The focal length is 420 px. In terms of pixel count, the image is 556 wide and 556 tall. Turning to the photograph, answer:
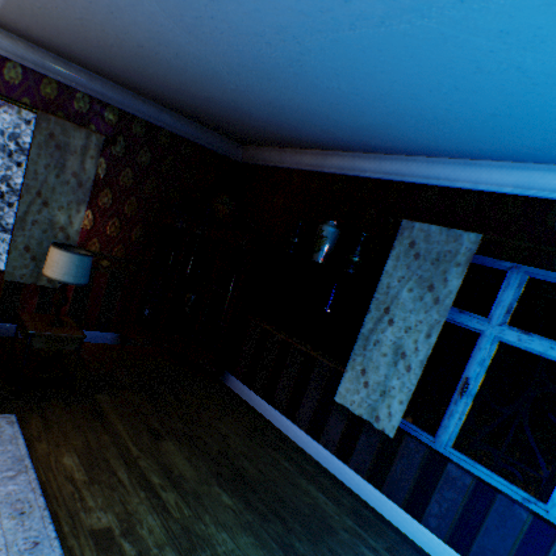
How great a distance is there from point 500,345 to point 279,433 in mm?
2426

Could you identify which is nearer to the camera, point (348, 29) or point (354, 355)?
point (348, 29)

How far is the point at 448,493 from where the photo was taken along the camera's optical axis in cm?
355

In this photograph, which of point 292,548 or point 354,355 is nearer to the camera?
point 292,548

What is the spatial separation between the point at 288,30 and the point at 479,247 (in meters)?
2.36

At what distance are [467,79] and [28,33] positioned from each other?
12.6ft

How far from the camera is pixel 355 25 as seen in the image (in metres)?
2.27

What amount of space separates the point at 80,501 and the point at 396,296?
10.3 feet

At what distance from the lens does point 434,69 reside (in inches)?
98.0

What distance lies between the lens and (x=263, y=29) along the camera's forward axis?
8.42ft

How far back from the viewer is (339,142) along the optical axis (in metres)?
4.50

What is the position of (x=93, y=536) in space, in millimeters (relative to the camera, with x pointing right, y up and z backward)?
(-1153, -1622, -2395)

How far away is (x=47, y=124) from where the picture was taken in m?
4.41

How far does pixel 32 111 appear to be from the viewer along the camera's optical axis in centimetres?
429

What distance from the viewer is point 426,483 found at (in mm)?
3681

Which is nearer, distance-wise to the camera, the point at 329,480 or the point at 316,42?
the point at 316,42

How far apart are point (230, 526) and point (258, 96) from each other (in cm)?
351

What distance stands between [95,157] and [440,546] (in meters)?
5.20

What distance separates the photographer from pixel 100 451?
128 inches

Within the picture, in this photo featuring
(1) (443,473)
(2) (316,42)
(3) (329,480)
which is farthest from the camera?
(3) (329,480)

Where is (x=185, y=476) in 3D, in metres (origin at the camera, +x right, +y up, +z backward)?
(-0.78, -1.67, -3.34)

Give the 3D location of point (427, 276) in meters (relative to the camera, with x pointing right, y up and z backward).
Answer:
(1.29, -0.01, -3.93)

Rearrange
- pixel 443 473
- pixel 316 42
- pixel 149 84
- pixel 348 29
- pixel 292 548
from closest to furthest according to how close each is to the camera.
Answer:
pixel 348 29 < pixel 316 42 < pixel 292 548 < pixel 443 473 < pixel 149 84
